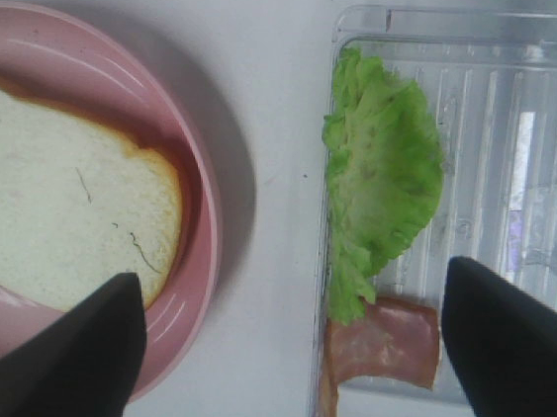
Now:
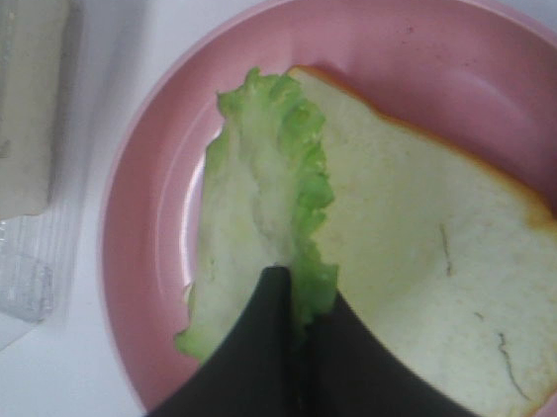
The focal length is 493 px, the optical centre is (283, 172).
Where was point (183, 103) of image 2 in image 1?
out of view
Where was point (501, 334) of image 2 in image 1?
[131, 233]
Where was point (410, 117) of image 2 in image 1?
[58, 94]
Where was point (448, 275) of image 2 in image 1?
[89, 201]
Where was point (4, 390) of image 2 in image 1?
out of view
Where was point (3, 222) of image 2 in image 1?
out of view
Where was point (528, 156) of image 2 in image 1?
[137, 108]
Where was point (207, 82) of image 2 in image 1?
out of view
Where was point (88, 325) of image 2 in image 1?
out of view
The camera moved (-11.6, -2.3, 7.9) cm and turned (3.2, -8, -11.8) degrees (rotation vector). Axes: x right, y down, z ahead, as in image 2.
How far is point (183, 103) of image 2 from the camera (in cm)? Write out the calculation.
Same point in image 1: out of view, so can't triangulate
Estimated depth: about 20.2 cm
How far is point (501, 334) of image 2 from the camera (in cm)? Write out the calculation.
Same point in image 1: (131, 233)
Lens distortion: small
With the camera's turn undone = (131, 233) rotated by (-3.2, 8, 11.8) degrees = (191, 234)
Disparity in x = 191 - 501 = -310 px
Pixels from centre = 191 - 283 = -92 px
Depth = (focal length * move right - pixels from centre * move ahead) / disparity = (493 * (-11.6) - (-92) * 7.9) / (-310) = (-5718.8 - (-726.8)) / (-310) = -4992 / (-310) = 16.1 cm
